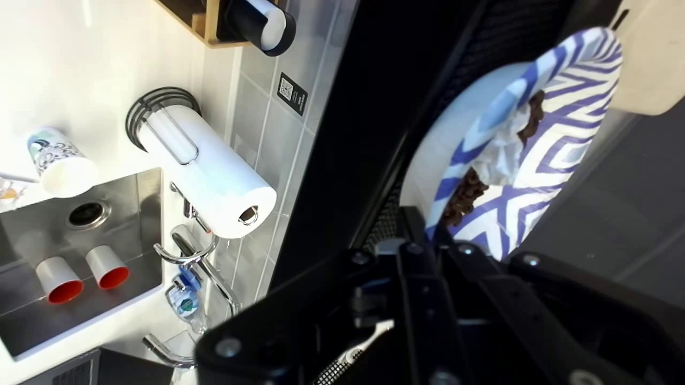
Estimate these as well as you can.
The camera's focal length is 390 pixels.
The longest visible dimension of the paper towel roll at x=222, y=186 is 31 cm.
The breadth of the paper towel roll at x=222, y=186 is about 12 cm.
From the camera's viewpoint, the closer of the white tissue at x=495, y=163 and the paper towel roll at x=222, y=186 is the white tissue.
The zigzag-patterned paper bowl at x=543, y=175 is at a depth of 23 cm.
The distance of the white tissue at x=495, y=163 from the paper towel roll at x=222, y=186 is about 61 cm.
